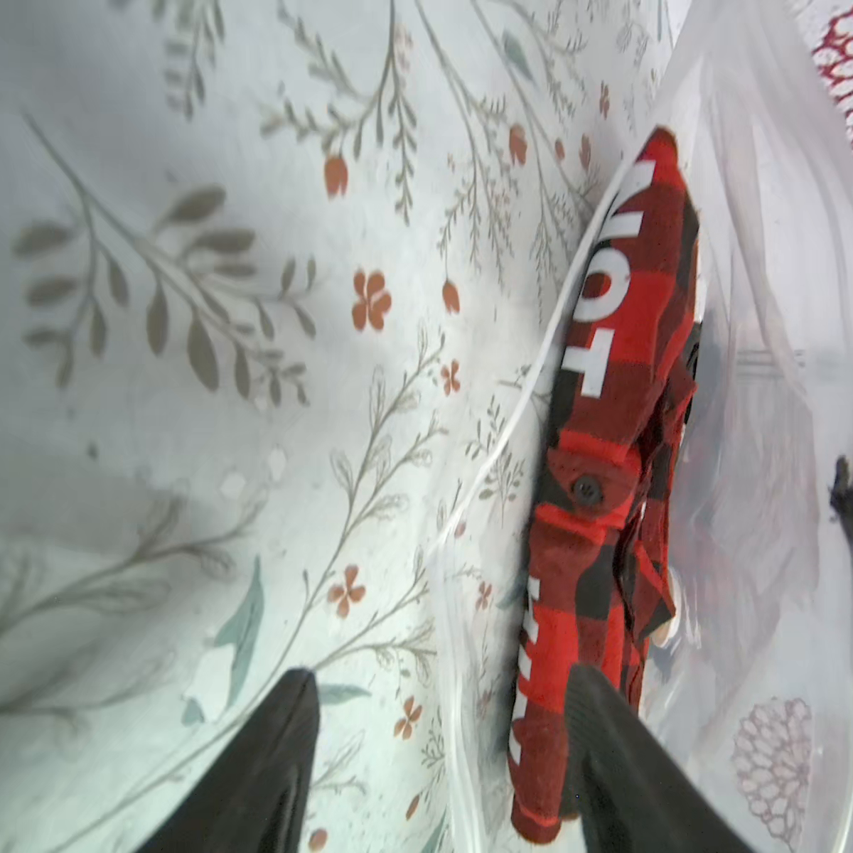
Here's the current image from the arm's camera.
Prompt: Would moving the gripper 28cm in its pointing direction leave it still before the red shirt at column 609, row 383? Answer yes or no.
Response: no

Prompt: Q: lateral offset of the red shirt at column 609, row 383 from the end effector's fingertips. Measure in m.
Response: right 0.064m

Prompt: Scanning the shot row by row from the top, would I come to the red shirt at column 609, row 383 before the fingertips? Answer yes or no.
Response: yes

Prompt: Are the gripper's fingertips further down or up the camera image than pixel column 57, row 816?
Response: up

